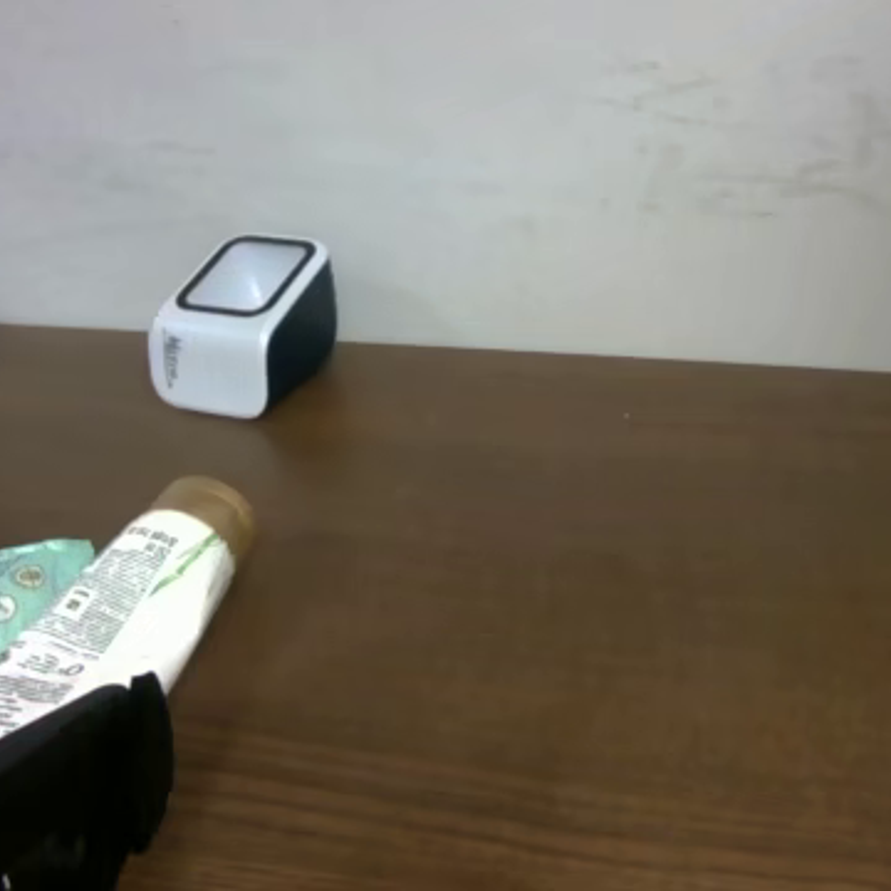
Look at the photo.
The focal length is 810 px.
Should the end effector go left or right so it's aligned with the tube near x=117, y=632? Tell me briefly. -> To line up with the tube near x=117, y=632, the gripper must shift left.
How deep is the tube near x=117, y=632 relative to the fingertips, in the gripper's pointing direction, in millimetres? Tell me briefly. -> The approach depth from the fingertips to the tube near x=117, y=632 is about 171 mm.
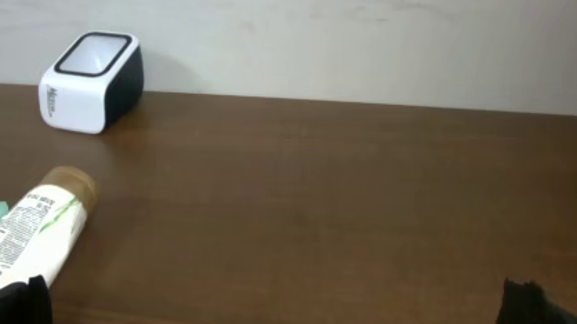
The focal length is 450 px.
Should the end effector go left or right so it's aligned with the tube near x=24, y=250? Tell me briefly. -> To line up with the tube near x=24, y=250, the gripper must shift left.
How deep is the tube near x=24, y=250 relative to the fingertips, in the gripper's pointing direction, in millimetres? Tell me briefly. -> The approach depth from the fingertips to the tube near x=24, y=250 is about 174 mm.
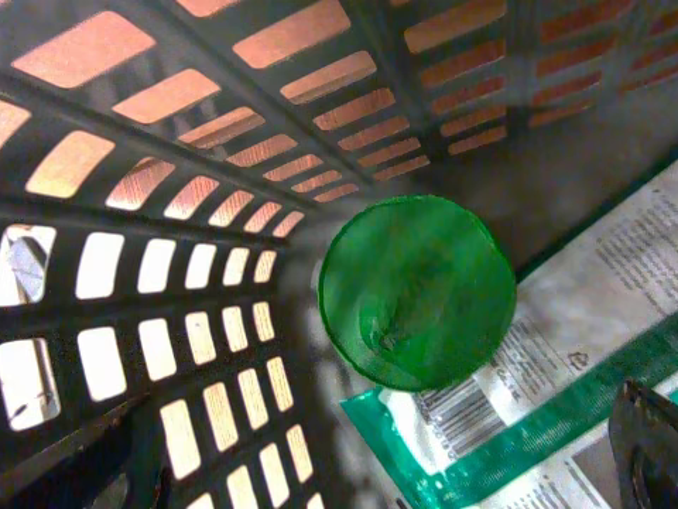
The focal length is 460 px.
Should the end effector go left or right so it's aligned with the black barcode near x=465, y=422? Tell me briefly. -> To line up with the black barcode near x=465, y=422, the gripper must shift right.
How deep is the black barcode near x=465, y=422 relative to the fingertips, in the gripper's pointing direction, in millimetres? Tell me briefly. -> The approach depth from the fingertips to the black barcode near x=465, y=422 is about 85 mm.
